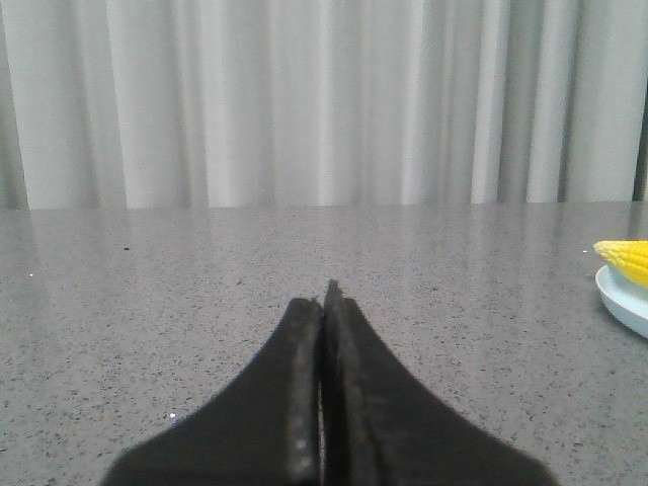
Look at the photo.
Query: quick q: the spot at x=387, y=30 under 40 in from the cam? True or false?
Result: True
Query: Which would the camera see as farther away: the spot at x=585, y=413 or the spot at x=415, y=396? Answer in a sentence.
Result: Between the spot at x=585, y=413 and the spot at x=415, y=396, the greater distance from the camera belongs to the spot at x=585, y=413.
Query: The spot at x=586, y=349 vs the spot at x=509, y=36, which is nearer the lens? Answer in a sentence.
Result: Between the spot at x=586, y=349 and the spot at x=509, y=36, the one that comes first in depth is the spot at x=586, y=349.
